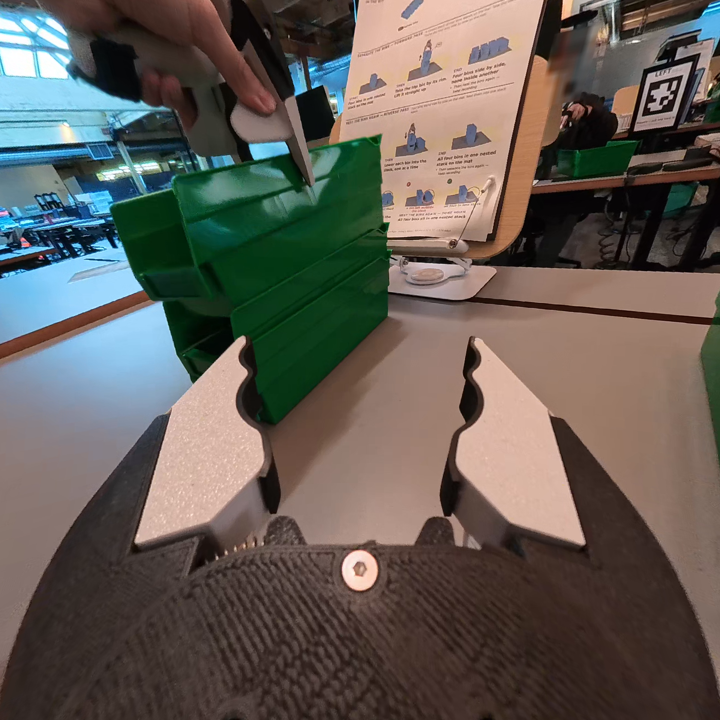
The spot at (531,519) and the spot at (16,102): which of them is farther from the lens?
the spot at (16,102)
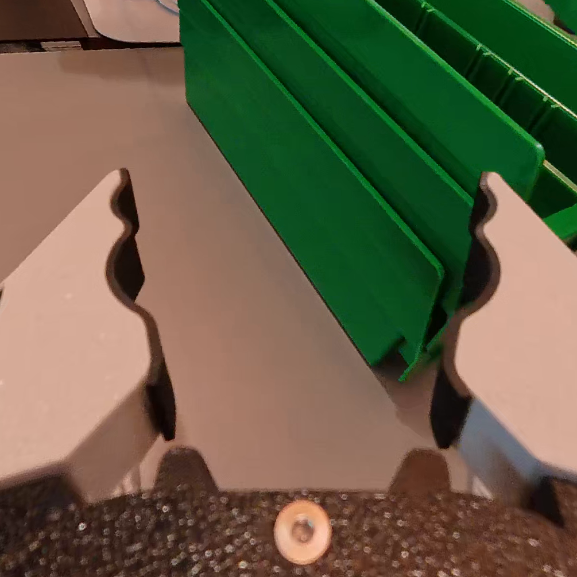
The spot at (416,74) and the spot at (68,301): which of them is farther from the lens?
the spot at (416,74)
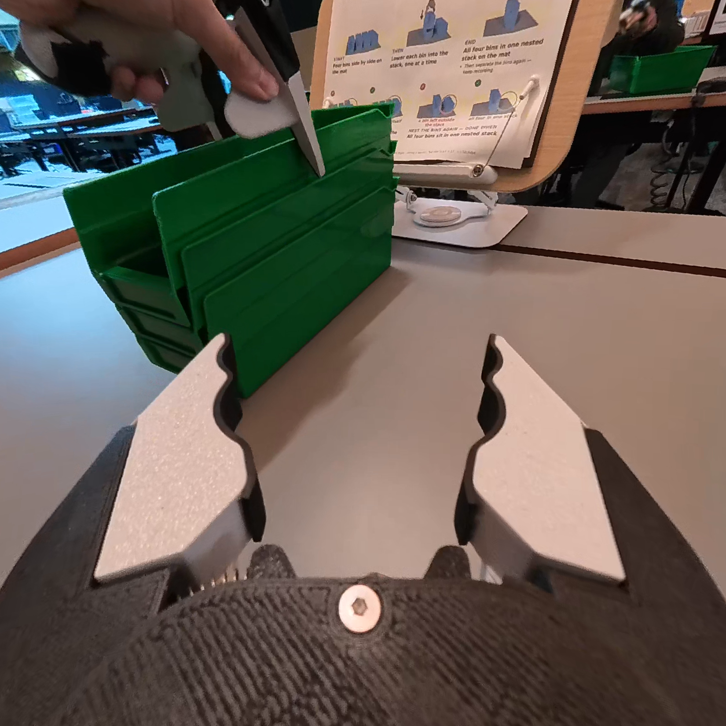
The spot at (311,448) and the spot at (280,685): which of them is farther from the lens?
the spot at (311,448)
